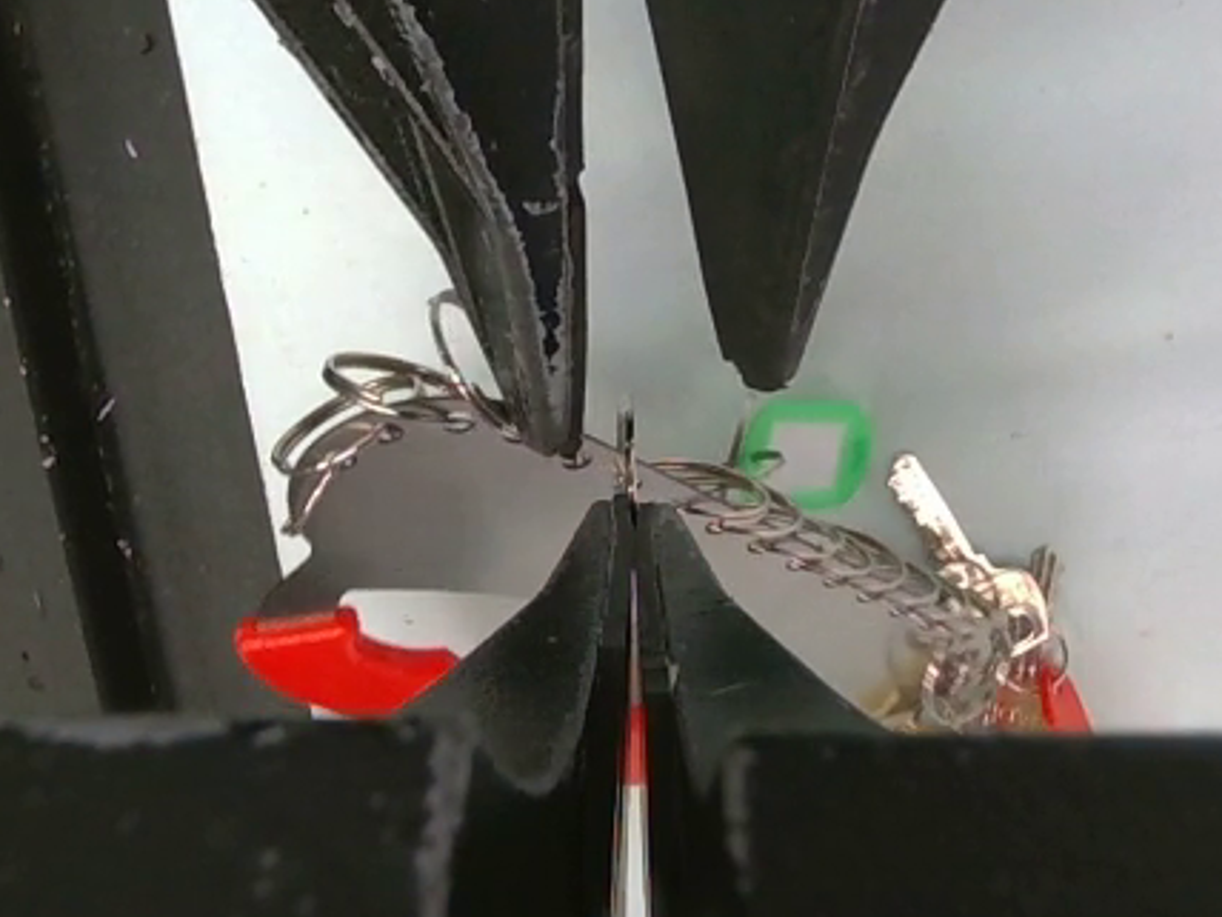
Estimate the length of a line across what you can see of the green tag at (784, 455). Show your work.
Physical size ≈ 2.9 cm
Endpoints: (738, 455), (869, 455)
Apparent size = 869 − 738 = 131 px
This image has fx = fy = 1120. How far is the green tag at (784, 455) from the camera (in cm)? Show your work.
Depth = focal length × physical size / apparent size = 1120 × 2.9 / 131 = 24.8 cm
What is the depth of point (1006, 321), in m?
0.246
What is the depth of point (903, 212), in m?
0.242
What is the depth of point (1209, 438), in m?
0.251
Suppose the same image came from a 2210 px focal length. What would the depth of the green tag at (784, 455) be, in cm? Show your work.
Depth = focal length × physical size / apparent size = 2210 × 2.9 / 131 = 48.9 cm
